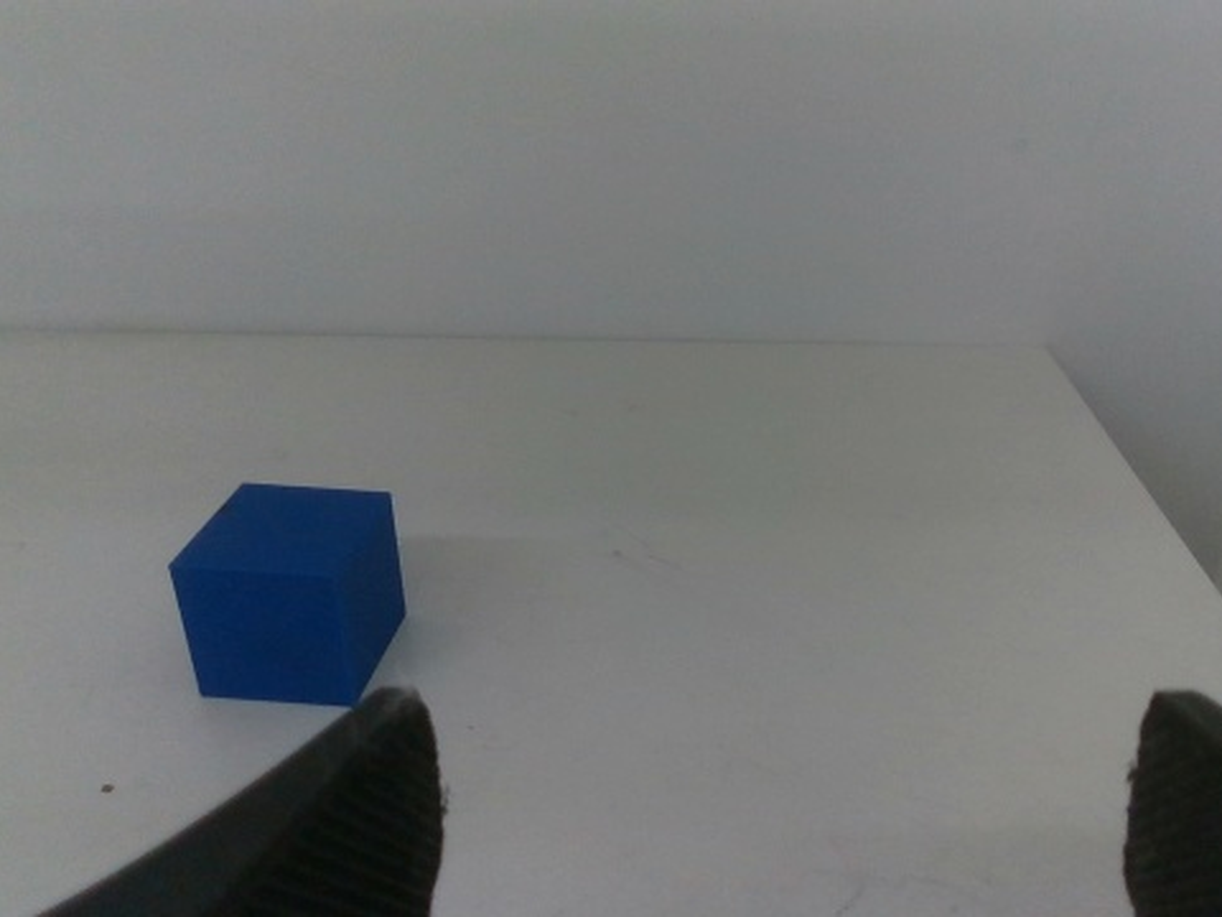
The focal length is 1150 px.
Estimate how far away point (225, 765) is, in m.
0.343
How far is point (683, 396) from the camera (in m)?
0.588
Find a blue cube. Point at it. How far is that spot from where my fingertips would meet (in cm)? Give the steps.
Where the fingertips would meet: at (784, 775), depth ≈ 11.9 cm
Blue cube: at (288, 589), depth ≈ 35.0 cm
Ahead = object depth − fingertip depth = 35.0 − 11.9 = 23.1 cm
Right of the fingertips ≈ -13.6 cm
Down from the fingertips ≈ 0.6 cm
Total distance = √(ahead² + right² + down²) = √(23.1² + (-13.6)² + 0.6²) = 26.8 cm
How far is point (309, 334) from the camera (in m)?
0.644
